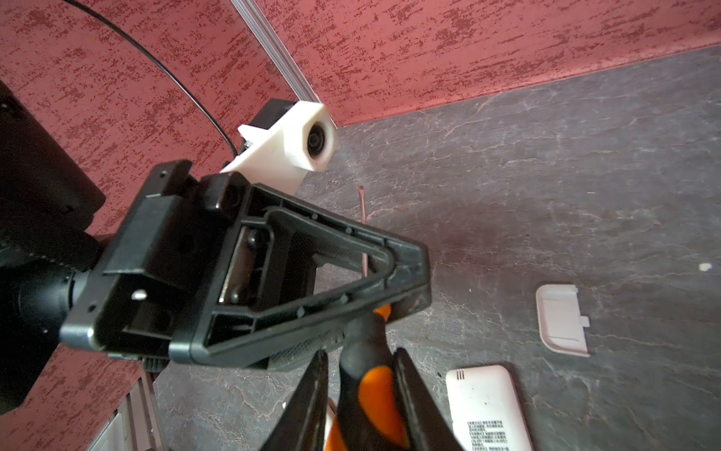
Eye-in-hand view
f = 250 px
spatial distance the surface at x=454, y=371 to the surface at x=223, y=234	231 millimetres
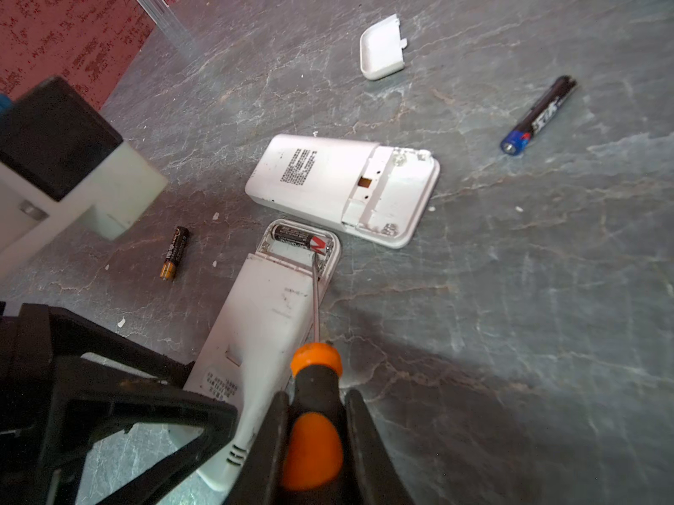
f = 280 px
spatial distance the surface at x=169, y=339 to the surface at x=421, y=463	176 millimetres
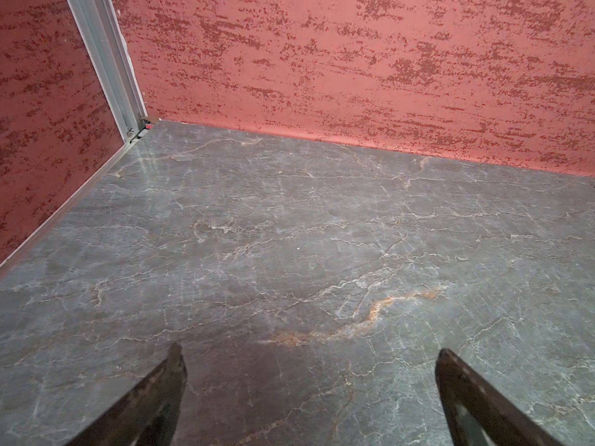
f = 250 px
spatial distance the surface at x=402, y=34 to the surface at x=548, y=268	325 millimetres
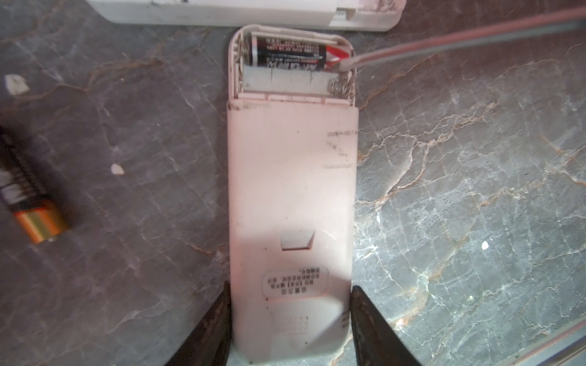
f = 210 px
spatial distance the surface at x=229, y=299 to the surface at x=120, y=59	103 millimetres
